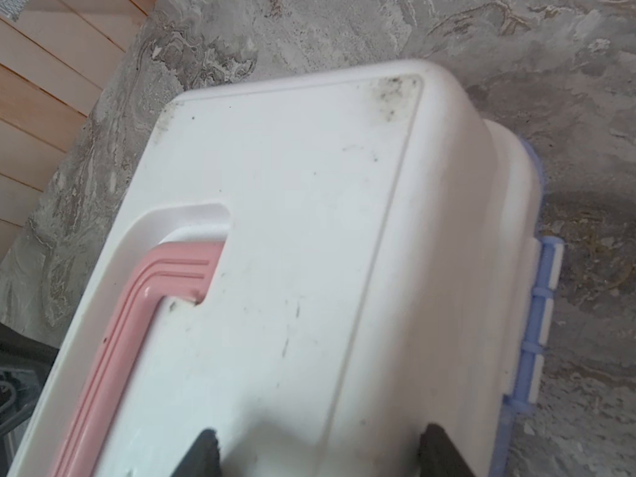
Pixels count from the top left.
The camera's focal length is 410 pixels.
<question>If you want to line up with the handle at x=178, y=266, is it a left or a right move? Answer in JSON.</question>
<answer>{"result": "left"}</answer>
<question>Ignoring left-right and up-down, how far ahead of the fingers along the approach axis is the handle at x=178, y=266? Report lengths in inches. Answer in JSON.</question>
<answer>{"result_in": 2.2}</answer>
